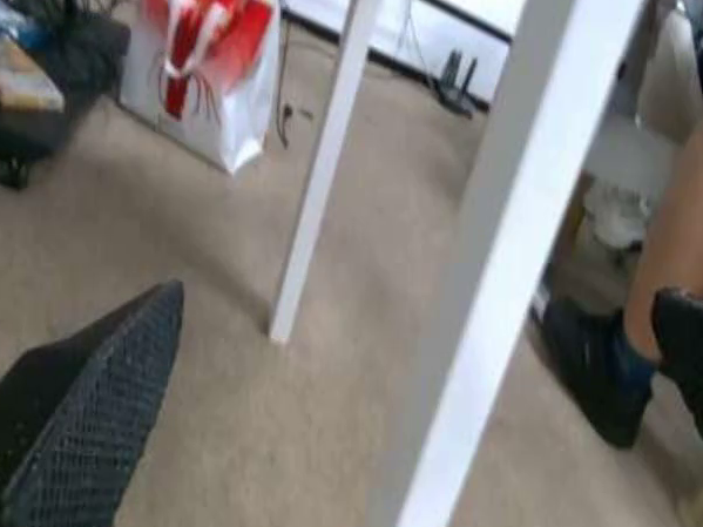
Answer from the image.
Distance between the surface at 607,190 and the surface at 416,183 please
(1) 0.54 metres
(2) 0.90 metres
(1)
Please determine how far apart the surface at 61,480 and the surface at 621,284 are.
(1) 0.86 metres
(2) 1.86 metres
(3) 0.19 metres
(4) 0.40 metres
(2)
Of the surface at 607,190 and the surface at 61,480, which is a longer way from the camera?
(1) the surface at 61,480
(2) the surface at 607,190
(2)
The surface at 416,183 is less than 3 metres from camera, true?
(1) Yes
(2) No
(1)
